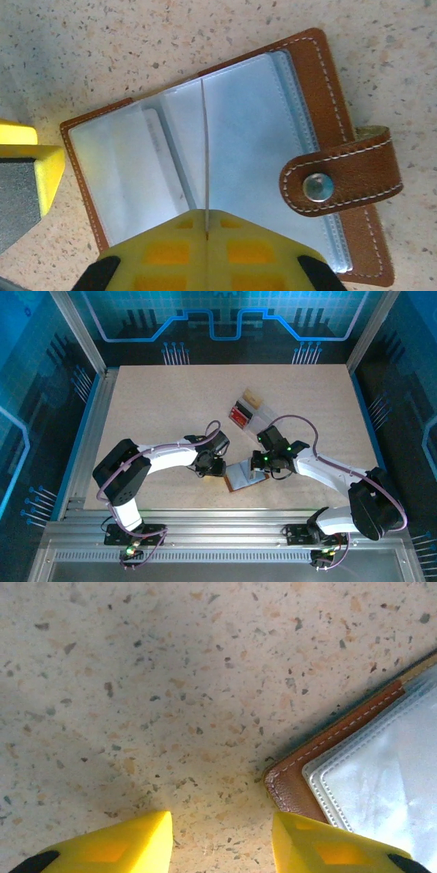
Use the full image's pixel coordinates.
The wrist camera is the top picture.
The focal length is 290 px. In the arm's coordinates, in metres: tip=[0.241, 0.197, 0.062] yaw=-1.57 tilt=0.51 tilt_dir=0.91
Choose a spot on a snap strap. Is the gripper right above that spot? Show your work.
Snap strap: pixel (338, 177)
Going straight down, the gripper lands at: (243, 181)
Gap right in the picture ≈ 0.038 m
Gap up in the picture ≈ 0.012 m
Picture right, in the arm's axes = (cos(yaw), sin(yaw)) = (cos(-1.57), sin(-1.57)) = (0.001, -1.000)
Picture up, in the arm's axes = (-sin(yaw), cos(yaw)) = (1.000, 0.001)
Move = gap right · picture right + gap up · picture up = 0.038 · (0.001, -1.000) + 0.012 · (1.000, 0.001) = (0.012, -0.038) m
New position = tip + move = (0.241, 0.197) + (0.012, -0.038) = (0.253, 0.159) m
Length of the move = √(0.012² + (-0.038)²) = 0.040 m
Lined up (within 0.02 m)? 0.040 ≥ 0.02, so no
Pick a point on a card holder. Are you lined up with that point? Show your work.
Card holder: pixel (312, 71)
Going straight down, the gripper lands at: (243, 181)
Gap right in the picture ≈ 0.027 m
Gap up in the picture ≈ 0.049 m
Picture right, in the arm's axes = (cos(yaw), sin(yaw)) = (cos(-1.57), sin(-1.57)) = (0.001, -1.000)
Picture up, in the arm's axes = (-sin(yaw), cos(yaw)) = (1.000, 0.001)
Move = gap right · picture right + gap up · picture up = 0.027 · (0.001, -1.000) + 0.049 · (1.000, 0.001) = (0.049, -0.027) m
New position = tip + move = (0.241, 0.197) + (0.049, -0.027) = (0.290, 0.170) m
Length of the move = √(0.049² + (-0.027)²) = 0.056 m
Lined up (within 0.02 m)? 0.056 ≥ 0.02, so no
